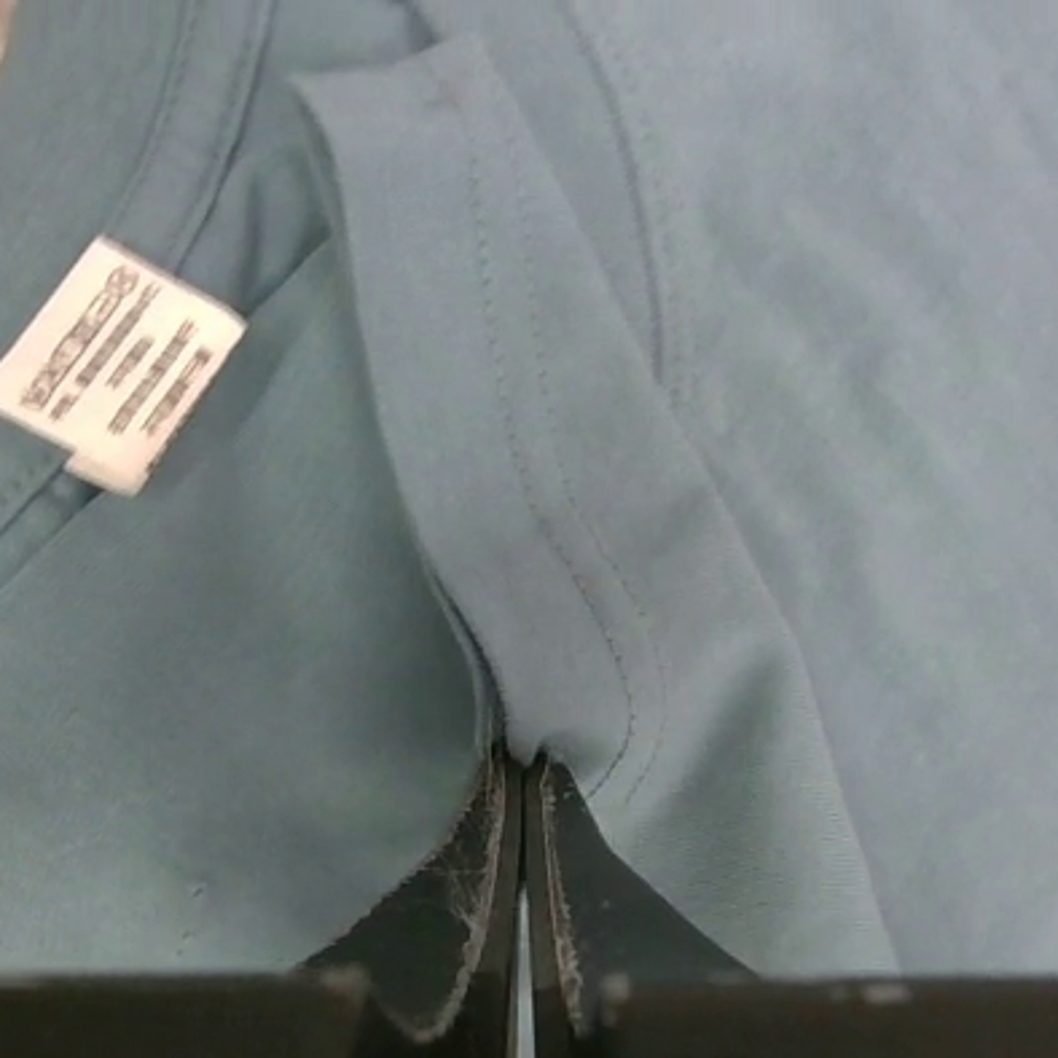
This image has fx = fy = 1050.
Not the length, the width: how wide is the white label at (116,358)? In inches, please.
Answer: roughly 0.8 in
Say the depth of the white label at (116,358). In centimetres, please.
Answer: Depth: 12.5 cm.
